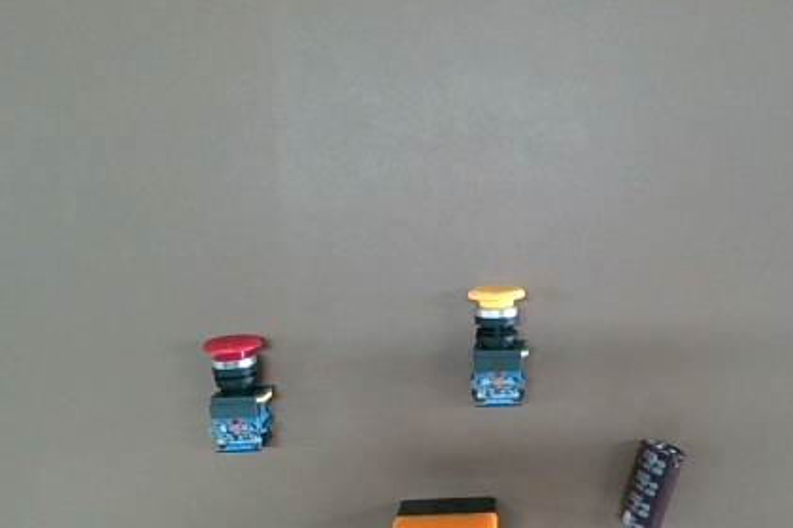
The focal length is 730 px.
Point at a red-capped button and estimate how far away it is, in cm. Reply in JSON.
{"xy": [227, 347], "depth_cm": 48.7}
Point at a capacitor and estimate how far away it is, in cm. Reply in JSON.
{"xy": [659, 461], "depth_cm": 50.9}
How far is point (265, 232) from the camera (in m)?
0.500
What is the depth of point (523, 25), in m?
0.478
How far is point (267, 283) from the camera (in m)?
0.507
